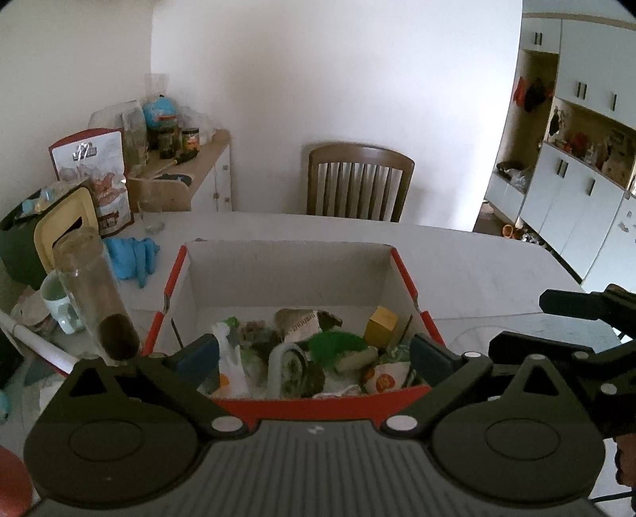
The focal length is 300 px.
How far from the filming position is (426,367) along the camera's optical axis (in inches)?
4.50

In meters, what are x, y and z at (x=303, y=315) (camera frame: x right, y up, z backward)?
(-0.014, -0.061, -0.352)

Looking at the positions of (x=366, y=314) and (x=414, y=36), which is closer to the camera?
(x=366, y=314)

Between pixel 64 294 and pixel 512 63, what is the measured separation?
5.630ft

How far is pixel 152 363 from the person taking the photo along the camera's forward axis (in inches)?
3.27

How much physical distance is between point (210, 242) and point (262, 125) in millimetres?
915

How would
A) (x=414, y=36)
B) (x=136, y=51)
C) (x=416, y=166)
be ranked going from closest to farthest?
1. (x=136, y=51)
2. (x=414, y=36)
3. (x=416, y=166)

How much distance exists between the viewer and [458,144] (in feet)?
3.902

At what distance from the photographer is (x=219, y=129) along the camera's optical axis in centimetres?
107.9

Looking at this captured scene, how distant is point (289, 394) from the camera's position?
0.287 metres

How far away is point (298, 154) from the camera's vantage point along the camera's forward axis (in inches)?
46.57

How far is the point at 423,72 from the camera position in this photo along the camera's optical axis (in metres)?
0.987

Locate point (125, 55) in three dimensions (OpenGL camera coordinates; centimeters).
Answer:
(-63.6, 70.3, -65.9)

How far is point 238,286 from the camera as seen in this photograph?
392 millimetres

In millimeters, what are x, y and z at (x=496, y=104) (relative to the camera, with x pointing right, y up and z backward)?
(853, 753, -1058)

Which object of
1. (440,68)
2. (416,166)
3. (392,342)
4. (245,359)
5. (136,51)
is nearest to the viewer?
(245,359)

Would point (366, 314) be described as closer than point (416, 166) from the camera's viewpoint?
Yes

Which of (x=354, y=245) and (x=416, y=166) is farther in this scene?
(x=416, y=166)

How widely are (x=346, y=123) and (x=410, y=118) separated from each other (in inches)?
11.17

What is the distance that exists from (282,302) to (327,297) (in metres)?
0.065

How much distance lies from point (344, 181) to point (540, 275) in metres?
0.853

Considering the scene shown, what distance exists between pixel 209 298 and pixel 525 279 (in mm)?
631

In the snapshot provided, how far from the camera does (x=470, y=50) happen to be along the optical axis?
2.979ft
